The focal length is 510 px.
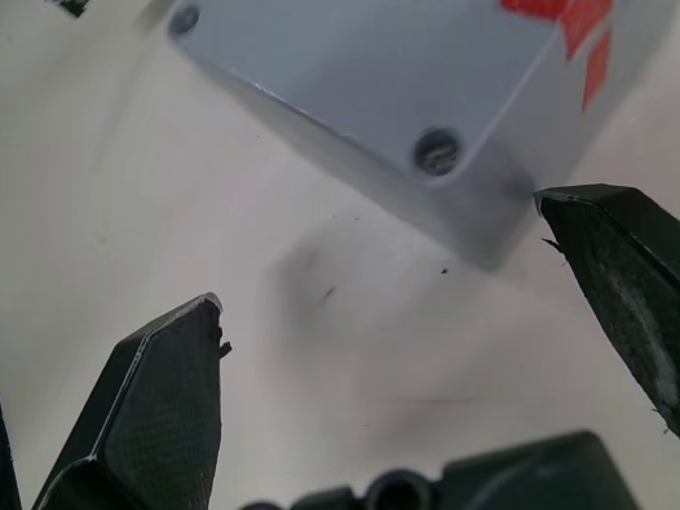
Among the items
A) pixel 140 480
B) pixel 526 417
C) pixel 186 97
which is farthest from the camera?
pixel 186 97

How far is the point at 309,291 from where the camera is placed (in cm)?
12.0

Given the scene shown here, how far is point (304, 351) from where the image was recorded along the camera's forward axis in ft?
0.378

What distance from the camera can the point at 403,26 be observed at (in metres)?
0.080

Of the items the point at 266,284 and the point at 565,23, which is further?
the point at 266,284

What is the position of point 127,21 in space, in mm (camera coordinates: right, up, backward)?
(-70, 77, -161)

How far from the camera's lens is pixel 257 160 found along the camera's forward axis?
0.135 metres

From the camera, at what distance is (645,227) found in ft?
0.240

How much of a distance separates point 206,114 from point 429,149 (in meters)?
0.092

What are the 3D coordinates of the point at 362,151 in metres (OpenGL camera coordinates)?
(0.004, 0.016, -0.080)

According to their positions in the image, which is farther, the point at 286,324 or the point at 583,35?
the point at 286,324

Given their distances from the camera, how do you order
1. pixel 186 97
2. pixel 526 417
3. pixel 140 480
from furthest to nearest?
pixel 186 97 > pixel 526 417 > pixel 140 480

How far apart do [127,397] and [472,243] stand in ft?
0.244

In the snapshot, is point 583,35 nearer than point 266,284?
Yes

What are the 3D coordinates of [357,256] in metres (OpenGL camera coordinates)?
(0.004, 0.000, -0.120)

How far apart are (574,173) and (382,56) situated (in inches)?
2.21

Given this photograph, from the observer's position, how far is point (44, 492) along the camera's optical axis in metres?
0.062

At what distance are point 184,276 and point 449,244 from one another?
0.220 ft

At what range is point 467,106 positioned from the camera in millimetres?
73

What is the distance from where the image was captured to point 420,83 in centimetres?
7.7

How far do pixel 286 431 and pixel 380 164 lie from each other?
64 millimetres

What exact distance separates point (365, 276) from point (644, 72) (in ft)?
0.252

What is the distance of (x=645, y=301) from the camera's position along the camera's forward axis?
0.073m
